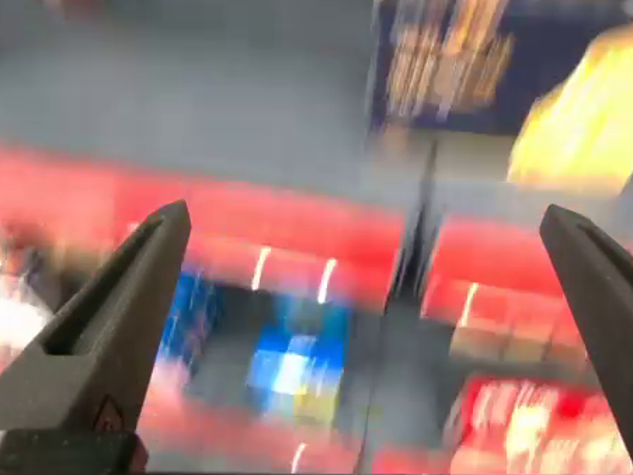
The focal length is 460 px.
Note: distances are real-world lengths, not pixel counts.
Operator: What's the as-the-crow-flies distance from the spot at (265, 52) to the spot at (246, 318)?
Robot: 39.0 cm
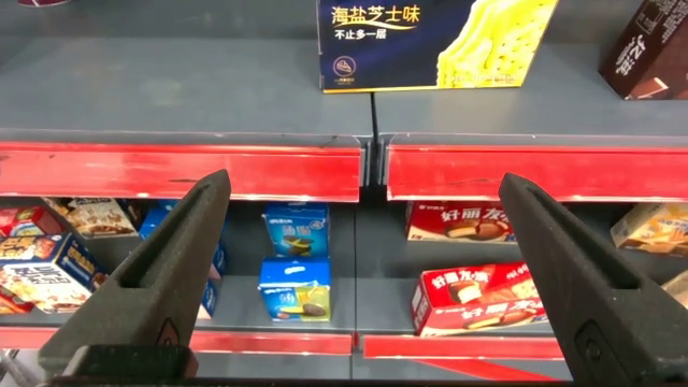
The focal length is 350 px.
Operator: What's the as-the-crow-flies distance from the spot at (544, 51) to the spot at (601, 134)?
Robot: 11.3 cm
